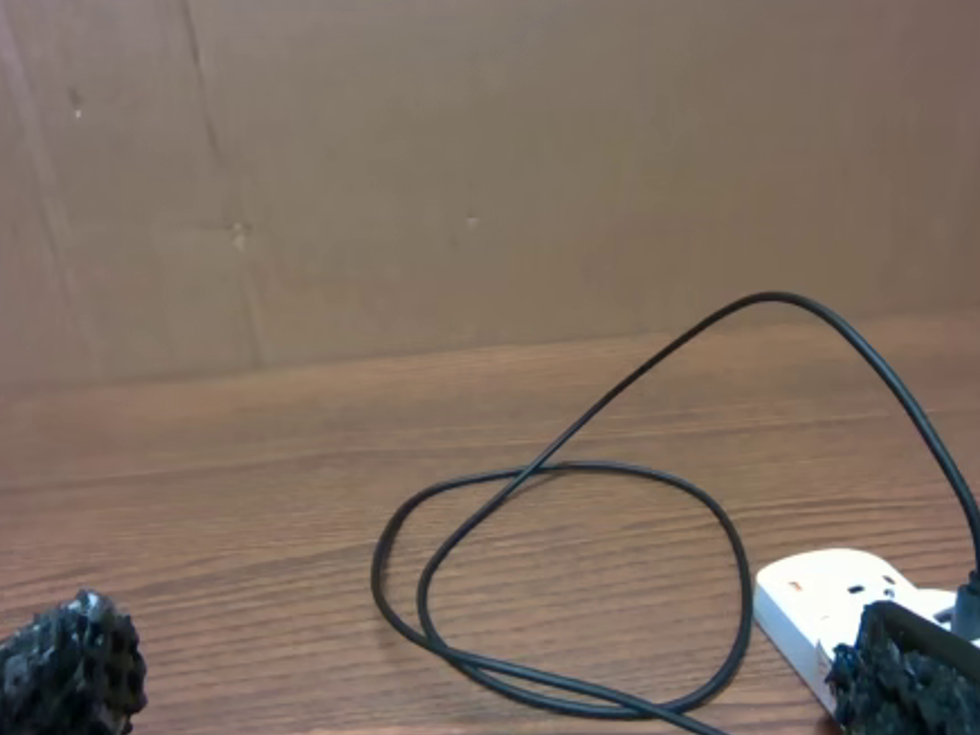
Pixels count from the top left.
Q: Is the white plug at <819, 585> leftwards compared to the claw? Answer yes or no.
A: no
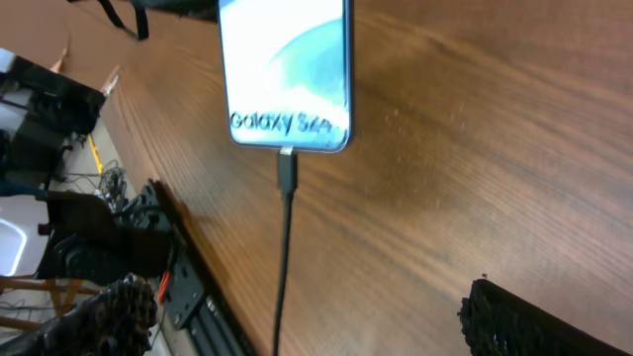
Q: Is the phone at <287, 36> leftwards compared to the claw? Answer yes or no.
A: yes
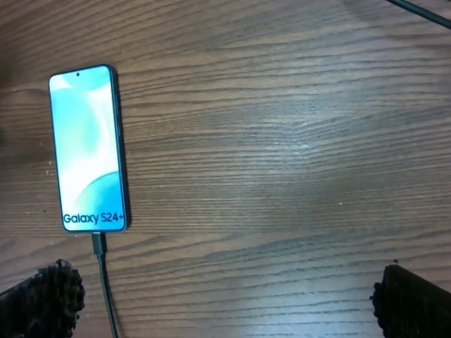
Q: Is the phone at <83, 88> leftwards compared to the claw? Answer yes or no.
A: yes
